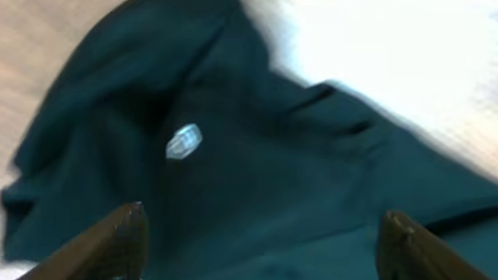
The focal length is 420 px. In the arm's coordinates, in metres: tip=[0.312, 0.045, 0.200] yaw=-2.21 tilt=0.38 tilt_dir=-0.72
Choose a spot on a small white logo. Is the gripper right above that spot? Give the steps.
Small white logo: at (185, 140)
Where the gripper would land: (254, 102)
Gap right in the picture ≈ -0.049 m
Gap up in the picture ≈ -0.026 m
Picture right, in the arm's axes = (cos(yaw), sin(yaw)) = (cos(-2.21), sin(-2.21)) = (-0.597, -0.803)
Picture up, in the arm's axes = (-sin(yaw), cos(yaw)) = (0.803, -0.597)
Move = gap right × picture right + gap up × picture up = -0.049 × (-0.597, -0.803) + (-0.026) × (0.803, -0.597) = (0.008, 0.055) m
New position = tip + move = (0.312, 0.045) + (0.008, 0.055) = (0.320, 0.100) m
Distance to move = √(0.008² + 0.055²) = 0.056 m
Lined up (within 0.02 m)? 0.056 ≥ 0.02, so no
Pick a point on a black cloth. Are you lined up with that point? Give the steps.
Black cloth: at (265, 209)
Where the gripper would land: (254, 102)
Gap right in the picture ≈ 0.008 m
Gap up in the picture ≈ -0.076 m
Picture right, in the arm's axes = (cos(yaw), sin(yaw)) = (cos(-2.21), sin(-2.21)) = (-0.597, -0.803)
Picture up, in the arm's axes = (-sin(yaw), cos(yaw)) = (0.803, -0.597)
Move = gap right × picture right + gap up × picture up = 0.008 × (-0.597, -0.803) + (-0.076) × (0.803, -0.597) = (-0.066, 0.039) m
New position = tip + move = (0.312, 0.045) + (-0.066, 0.039) = (0.246, 0.084) m
Distance to move = √((-0.066)² + 0.039²) = 0.077 m
Lined up (within 0.02 m)? 0.077 ≥ 0.02, so no
